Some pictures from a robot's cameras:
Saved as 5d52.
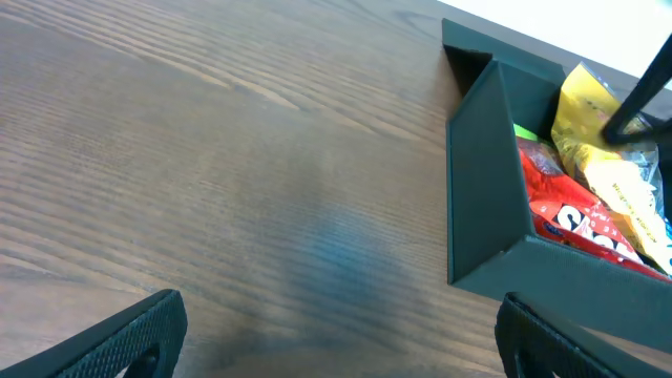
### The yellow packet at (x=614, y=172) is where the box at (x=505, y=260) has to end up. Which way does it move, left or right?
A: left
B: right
B

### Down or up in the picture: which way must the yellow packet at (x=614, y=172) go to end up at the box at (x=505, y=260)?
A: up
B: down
B

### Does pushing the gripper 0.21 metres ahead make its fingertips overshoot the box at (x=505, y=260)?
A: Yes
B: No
A

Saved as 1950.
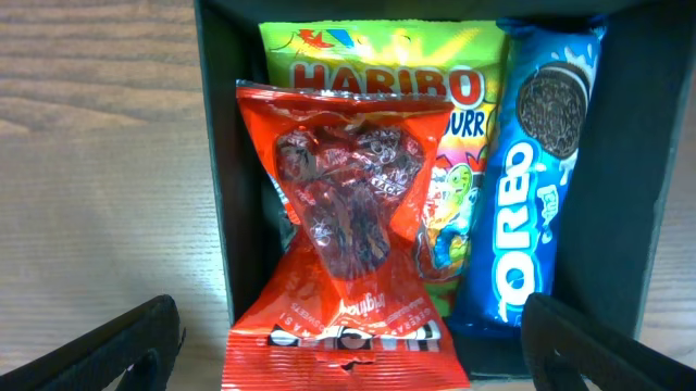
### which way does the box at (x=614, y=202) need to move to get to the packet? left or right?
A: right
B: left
B

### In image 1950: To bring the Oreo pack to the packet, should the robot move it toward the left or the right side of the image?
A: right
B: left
B

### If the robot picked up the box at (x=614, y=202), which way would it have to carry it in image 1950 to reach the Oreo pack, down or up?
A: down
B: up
B

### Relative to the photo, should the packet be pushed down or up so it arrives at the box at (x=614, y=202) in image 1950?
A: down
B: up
A

